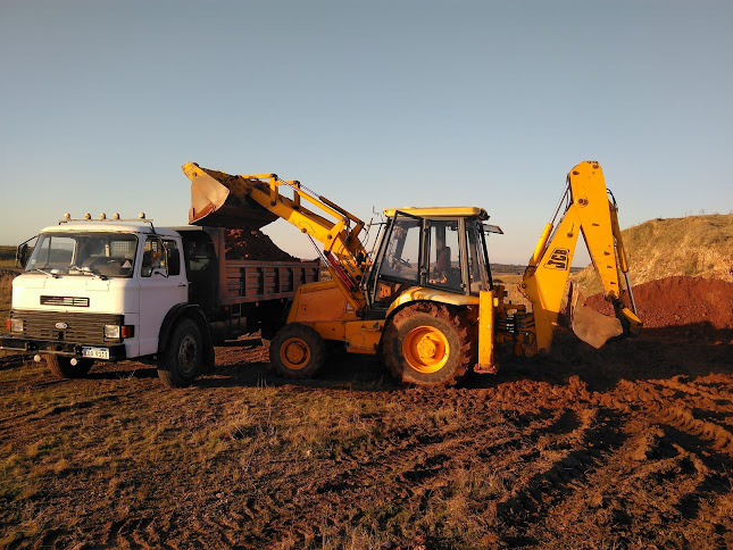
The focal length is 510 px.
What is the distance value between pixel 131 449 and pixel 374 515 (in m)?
2.99

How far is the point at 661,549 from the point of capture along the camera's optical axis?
12.7 feet

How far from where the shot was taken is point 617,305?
888 cm

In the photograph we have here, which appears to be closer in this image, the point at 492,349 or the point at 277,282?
the point at 492,349

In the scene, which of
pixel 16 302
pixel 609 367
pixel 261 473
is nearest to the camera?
pixel 261 473

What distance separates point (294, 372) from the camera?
937 centimetres

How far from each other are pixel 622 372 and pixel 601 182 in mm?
4183

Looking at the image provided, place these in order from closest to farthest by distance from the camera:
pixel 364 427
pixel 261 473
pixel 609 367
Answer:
1. pixel 261 473
2. pixel 364 427
3. pixel 609 367

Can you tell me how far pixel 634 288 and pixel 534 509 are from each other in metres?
15.2

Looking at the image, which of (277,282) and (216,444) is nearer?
(216,444)

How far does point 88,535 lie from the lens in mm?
3921

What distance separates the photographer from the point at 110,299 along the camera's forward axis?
7308 millimetres

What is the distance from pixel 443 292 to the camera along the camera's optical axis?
8697mm

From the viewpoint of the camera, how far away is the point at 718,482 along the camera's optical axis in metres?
5.24

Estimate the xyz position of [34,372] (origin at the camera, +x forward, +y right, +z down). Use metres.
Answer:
(9.35, -6.05, 1.77)

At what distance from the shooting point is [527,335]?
879 centimetres

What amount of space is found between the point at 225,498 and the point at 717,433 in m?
6.13

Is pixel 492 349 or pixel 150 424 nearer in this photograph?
pixel 150 424

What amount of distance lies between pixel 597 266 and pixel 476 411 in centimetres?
348

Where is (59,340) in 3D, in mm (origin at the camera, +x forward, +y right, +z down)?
(7487, -4480, 954)

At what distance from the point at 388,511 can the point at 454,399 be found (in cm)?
389

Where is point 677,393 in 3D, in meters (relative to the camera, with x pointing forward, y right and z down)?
(8.84, 5.36, 2.05)

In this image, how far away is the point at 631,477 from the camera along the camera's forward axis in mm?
5167
